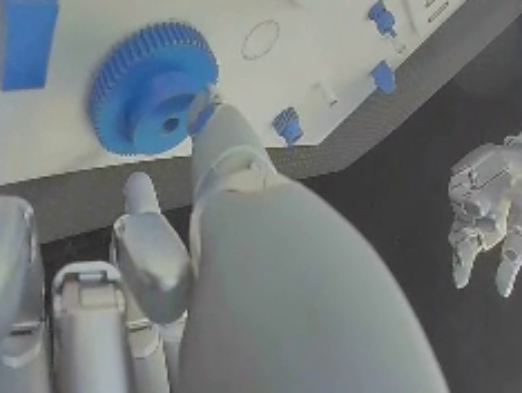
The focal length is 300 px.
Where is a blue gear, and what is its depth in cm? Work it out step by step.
Position in the image: (155, 88)
Edges: (114, 152), (183, 25)
Apparent span = √((183 - 114)² + (152 - 25)²) = 145 px
Real span ≈ 5.6 cm
Depth = focal length · real span / apparent span = 300 · 5.6 / 145 = 11.6 cm
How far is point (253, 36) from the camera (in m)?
0.145
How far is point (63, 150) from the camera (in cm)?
13.6
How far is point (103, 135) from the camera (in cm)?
12.1
